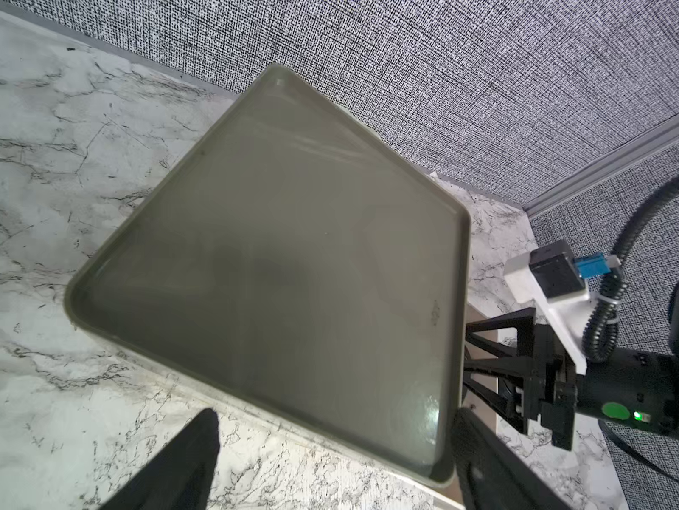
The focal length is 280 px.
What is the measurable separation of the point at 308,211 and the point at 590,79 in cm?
65.6

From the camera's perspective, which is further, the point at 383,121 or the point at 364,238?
the point at 383,121

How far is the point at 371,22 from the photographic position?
1.393ft

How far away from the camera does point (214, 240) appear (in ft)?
0.461

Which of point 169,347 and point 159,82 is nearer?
point 169,347

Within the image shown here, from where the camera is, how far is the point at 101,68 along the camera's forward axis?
0.354m

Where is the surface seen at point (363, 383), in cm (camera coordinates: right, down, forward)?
(1.2, 6.4, 15.2)

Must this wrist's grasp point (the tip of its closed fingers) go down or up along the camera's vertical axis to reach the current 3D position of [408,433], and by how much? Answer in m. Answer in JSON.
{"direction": "down", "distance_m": 0.039}

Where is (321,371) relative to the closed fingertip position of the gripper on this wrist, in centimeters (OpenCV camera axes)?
(-0.6, 0.4, 4.9)

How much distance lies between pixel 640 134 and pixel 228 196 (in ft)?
2.985

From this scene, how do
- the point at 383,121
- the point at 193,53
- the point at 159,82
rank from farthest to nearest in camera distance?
the point at 383,121, the point at 193,53, the point at 159,82

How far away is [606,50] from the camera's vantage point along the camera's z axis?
0.495 meters

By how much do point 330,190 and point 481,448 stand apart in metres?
0.151

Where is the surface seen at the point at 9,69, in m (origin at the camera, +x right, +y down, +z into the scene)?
(-0.367, -0.192, 0.301)

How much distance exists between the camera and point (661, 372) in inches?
8.27

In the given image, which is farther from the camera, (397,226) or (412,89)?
(412,89)

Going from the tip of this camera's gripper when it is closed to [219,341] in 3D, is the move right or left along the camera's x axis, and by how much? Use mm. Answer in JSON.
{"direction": "left", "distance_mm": 50}

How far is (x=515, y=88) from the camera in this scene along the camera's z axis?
538 millimetres

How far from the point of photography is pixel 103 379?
0.820ft

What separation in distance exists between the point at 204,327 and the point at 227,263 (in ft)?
0.102

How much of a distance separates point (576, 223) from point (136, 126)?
955 millimetres

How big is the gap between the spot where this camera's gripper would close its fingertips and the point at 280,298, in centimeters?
6.6

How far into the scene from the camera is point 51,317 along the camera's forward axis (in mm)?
247

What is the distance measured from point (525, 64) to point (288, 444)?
0.654 m

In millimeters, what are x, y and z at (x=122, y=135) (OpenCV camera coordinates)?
(-267, -136, 337)

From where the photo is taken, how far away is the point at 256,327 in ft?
0.445

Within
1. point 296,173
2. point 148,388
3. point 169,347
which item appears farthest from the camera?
point 148,388
